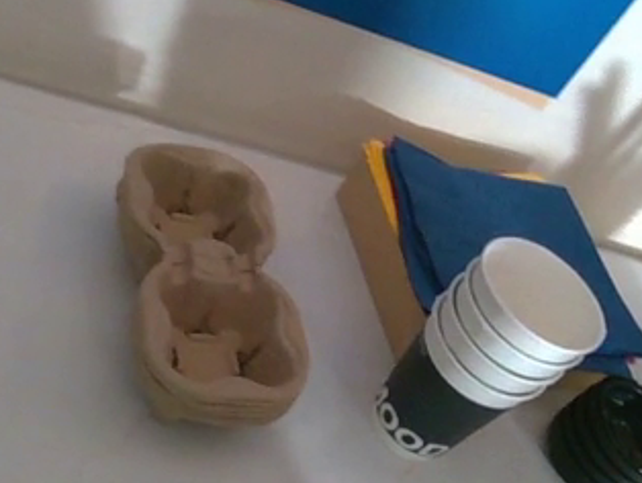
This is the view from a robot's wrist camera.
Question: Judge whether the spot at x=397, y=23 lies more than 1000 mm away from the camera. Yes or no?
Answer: no

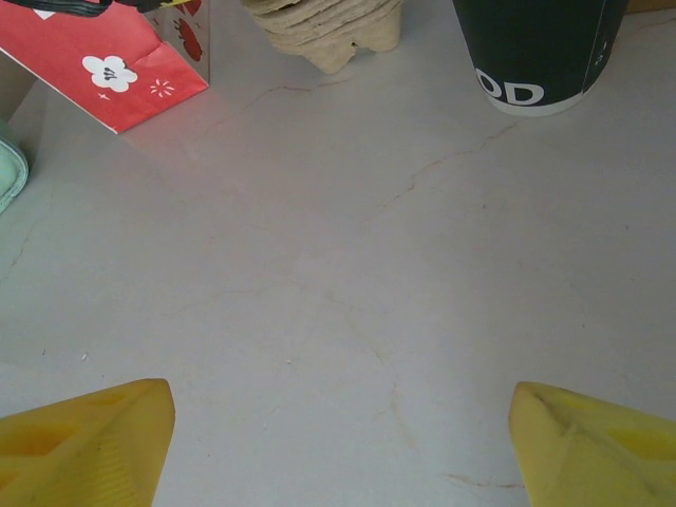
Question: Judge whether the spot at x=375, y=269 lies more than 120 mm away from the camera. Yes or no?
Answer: yes

